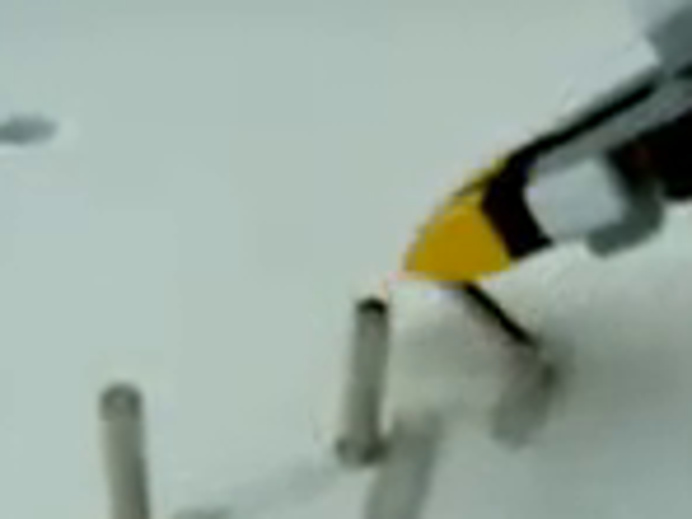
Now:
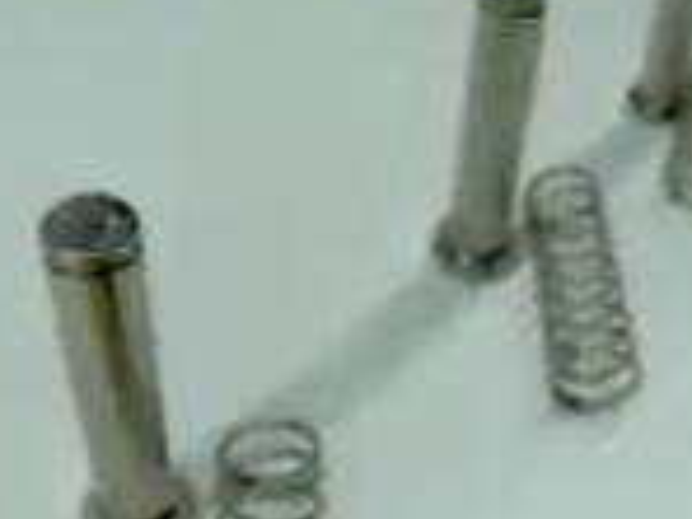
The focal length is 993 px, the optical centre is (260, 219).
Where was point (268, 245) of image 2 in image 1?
[243, 429]
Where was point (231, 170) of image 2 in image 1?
[237, 384]
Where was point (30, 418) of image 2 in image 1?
[91, 494]
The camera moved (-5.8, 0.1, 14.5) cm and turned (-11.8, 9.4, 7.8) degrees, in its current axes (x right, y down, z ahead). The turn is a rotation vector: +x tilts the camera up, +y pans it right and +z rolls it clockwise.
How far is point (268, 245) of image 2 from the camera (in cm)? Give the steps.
Match in image 1: (243, 429)
Lens distortion: small
With the camera's turn undone = (243, 429) rotated by (11.8, -9.4, -7.8) degrees = (95, 235)
Shift in x = 95 - 268 = -173 px
Pixels from centre = 95 - 260 = -165 px
Depth = (focal length × move right - pixels from centre × move ahead) / shift = (993 × (-5.8) - (-165) × 14.5) / (-173) = (-5759.4 - (-2392.5)) / (-173) = -3366.9 / (-173) = 19.5 cm
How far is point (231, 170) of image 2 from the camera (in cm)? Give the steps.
Match in image 1: (237, 384)
Lens distortion: small
With the camera's turn undone = (237, 384) rotated by (11.8, -9.4, -7.8) degrees = (82, 192)
Shift in x = 82 - 231 = -149 px
Pixels from centre = 82 - 260 = -178 px
Depth = (focal length × move right - pixels from centre × move ahead) / shift = (993 × (-5.8) - (-178) × 14.5) / (-149) = (-5759.4 - (-2581)) / (-149) = -3178.4 / (-149) = 21.3 cm
